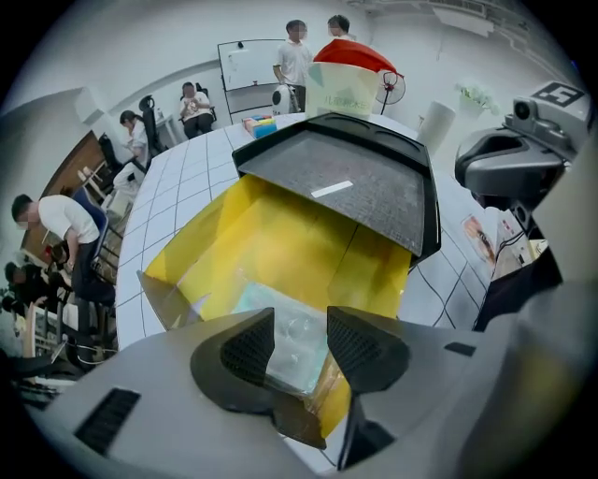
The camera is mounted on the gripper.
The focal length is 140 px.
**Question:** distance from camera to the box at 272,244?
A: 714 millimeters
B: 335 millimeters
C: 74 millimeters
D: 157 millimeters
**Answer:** D

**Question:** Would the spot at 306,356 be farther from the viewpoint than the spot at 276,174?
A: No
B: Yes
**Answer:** A

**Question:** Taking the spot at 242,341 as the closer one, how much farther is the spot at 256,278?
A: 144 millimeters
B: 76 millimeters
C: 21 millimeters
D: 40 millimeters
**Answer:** B

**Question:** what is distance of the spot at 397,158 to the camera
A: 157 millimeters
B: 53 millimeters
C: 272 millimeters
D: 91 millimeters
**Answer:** A

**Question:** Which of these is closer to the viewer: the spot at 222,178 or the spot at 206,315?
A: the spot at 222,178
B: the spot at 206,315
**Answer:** B

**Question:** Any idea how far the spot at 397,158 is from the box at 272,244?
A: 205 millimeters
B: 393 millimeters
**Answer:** A

